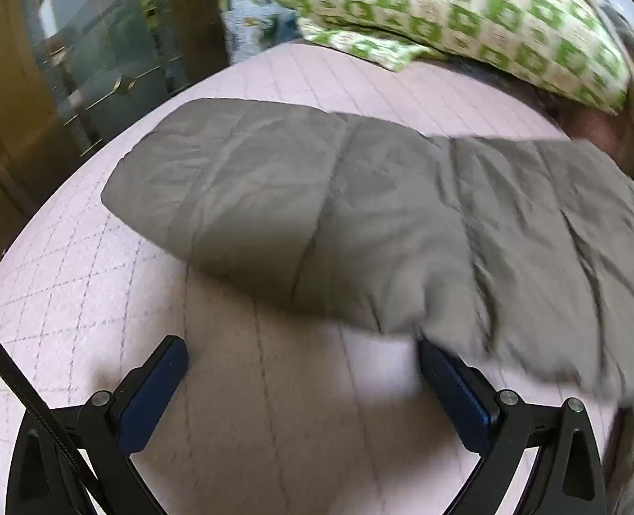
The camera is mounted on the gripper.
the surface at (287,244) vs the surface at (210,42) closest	surface at (287,244)
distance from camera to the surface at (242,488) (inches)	3.0
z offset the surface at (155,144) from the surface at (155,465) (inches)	2.5
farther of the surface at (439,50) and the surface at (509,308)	surface at (439,50)
